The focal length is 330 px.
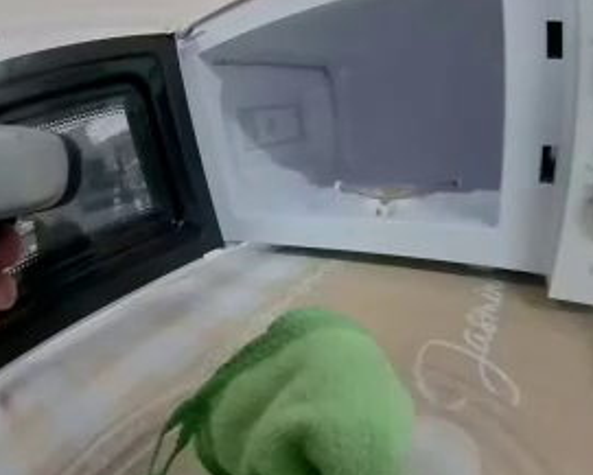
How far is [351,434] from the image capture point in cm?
8.0

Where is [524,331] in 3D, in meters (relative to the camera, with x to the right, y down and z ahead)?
(0.152, 0.057, 0.183)

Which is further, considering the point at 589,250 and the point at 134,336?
the point at 134,336

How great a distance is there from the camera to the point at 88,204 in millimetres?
316

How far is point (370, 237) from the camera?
0.308 meters

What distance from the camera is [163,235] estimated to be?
0.360m

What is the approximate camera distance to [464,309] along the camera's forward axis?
222 mm

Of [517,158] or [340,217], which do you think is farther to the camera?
[340,217]

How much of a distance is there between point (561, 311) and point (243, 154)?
383 mm

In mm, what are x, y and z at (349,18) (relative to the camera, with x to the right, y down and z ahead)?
(39, -193, 276)

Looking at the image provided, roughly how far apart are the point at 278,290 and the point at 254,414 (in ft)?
0.713

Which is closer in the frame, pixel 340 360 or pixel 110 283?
pixel 340 360

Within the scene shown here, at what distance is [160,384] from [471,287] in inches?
9.91

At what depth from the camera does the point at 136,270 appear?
0.338m

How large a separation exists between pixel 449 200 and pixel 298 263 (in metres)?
0.191

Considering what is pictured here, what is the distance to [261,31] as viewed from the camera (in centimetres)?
29.9

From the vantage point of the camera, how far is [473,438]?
11.8 centimetres
